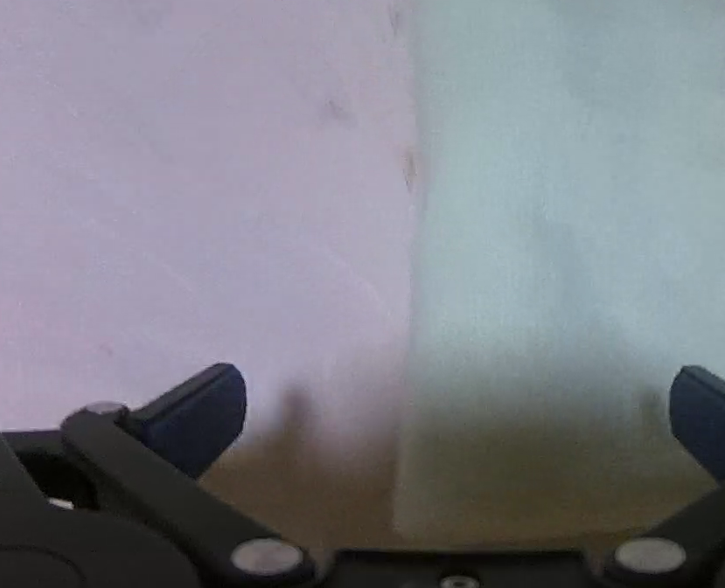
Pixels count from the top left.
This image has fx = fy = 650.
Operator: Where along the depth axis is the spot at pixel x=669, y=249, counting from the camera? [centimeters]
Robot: 22.4
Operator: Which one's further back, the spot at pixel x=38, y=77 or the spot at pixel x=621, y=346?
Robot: spot at pixel x=38, y=77
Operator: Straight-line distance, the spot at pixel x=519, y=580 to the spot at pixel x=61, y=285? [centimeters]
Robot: 21.2
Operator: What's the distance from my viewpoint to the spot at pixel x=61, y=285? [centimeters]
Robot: 22.7
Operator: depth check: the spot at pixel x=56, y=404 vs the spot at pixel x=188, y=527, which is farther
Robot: spot at pixel x=56, y=404
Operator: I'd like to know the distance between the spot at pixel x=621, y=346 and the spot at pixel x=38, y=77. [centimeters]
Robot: 28.7
